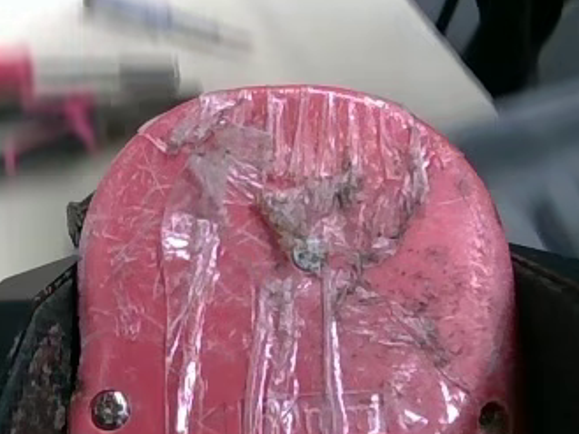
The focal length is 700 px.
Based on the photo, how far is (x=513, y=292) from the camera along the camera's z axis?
0.091m

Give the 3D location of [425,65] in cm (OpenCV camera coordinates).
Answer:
(6.2, -6.9, 32.5)

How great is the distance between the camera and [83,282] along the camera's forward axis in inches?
3.44

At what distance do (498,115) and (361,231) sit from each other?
7.89 inches

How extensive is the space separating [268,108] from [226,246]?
2.1 cm

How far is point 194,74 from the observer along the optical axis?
344mm

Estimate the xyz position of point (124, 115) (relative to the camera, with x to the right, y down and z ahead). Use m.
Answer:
(-0.078, -0.048, 0.320)

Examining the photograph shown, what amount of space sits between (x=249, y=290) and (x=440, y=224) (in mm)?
26

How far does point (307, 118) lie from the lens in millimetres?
95

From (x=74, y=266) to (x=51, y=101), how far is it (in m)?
0.261

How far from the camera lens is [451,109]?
0.305m

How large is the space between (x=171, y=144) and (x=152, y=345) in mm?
28

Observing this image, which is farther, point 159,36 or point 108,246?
point 159,36

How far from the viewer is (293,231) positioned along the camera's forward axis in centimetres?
8.8

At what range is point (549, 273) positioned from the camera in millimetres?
89

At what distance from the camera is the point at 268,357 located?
8.2 centimetres

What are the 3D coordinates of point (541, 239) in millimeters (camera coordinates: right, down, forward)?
(85, 8, 243)

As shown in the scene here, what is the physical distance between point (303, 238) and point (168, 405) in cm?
2.6

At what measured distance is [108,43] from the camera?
367 millimetres

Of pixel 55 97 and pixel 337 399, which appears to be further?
pixel 55 97

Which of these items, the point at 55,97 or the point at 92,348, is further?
the point at 55,97
